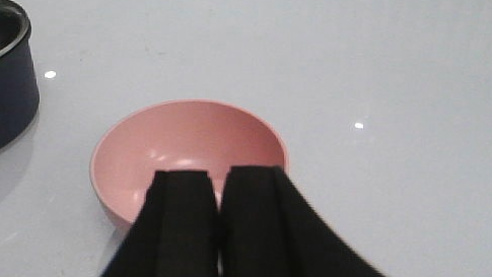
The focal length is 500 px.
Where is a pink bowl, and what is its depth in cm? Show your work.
Position in the image: (177, 135)
Edges: (93, 182), (270, 127)
Apparent size = sqrt((270 - 93)**2 + (182 - 127)**2) = 185 px
True size ~ 14.0 cm
Distance from the camera = focal length * true size / apparent size = 500 * 14.0 / 185 = 37.8 cm
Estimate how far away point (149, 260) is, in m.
0.079
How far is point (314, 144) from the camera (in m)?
0.444
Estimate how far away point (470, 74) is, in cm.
54.3
